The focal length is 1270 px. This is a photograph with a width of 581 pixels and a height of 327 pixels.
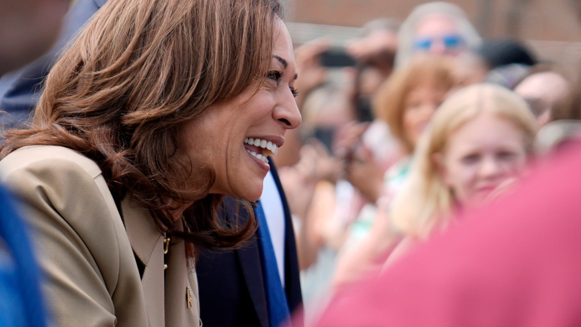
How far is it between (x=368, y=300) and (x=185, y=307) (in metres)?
1.89

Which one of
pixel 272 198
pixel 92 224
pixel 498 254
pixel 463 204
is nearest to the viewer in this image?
pixel 498 254

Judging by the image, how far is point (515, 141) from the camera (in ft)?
15.3

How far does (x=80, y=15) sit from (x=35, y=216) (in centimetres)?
145

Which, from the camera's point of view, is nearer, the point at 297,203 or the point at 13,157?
the point at 13,157

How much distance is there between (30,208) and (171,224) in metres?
0.37

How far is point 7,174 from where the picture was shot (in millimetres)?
2662

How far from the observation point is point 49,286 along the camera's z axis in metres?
2.52

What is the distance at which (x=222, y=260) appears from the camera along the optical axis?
129 inches

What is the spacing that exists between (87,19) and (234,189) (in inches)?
40.4

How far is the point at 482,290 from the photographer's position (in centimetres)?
98

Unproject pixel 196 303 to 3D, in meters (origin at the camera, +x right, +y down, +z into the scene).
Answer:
(-0.22, 0.33, 2.97)

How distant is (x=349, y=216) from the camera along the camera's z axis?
23.8ft

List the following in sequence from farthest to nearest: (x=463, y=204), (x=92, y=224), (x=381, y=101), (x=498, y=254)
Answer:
(x=381, y=101), (x=463, y=204), (x=92, y=224), (x=498, y=254)

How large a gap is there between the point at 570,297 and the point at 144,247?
1897 mm

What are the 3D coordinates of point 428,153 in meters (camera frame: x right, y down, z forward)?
(0.51, -0.04, 4.73)

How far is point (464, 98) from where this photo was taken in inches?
187

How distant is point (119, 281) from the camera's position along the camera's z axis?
2.65m

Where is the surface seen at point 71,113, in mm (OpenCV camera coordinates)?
(-492, -111, 2900)

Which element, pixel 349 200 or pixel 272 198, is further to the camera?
pixel 349 200

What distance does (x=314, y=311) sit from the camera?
18.4 feet

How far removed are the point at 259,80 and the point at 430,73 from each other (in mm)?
3281

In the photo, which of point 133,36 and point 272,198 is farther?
point 272,198
